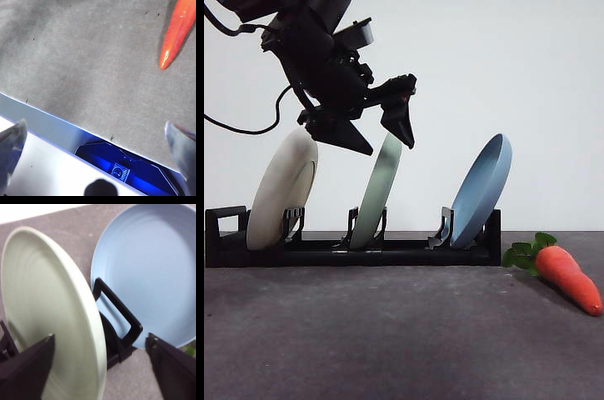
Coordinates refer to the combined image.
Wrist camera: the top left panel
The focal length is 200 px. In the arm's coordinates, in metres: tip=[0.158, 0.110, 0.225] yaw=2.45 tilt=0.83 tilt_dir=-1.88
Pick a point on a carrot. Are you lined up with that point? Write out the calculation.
Carrot: pixel (181, 24)
Going straight down, the gripper lands at: (147, 152)
Error right in the image ~ 0.074 m
Error up in the image ~ 0.195 m
Image right, in the arm's axes = (cos(yaw), sin(yaw)) = (cos(2.45), sin(2.45)) = (-0.770, 0.638)
Image up, in the arm's axes = (-sin(yaw), cos(yaw)) = (-0.638, -0.770)
Move = error right * image right + error up * image up = 0.074 * (-0.770, 0.638) + 0.195 * (-0.638, -0.770) = (-0.181, -0.103) m
New position = tip + move = (0.158, 0.110) + (-0.181, -0.103) = (-0.023, 0.007) m
Distance to move = sqrt((-0.181)**2 + (-0.103)**2) = 0.208 m
Lined up (within 0.02 m)? 0.208 >= 0.02, so no
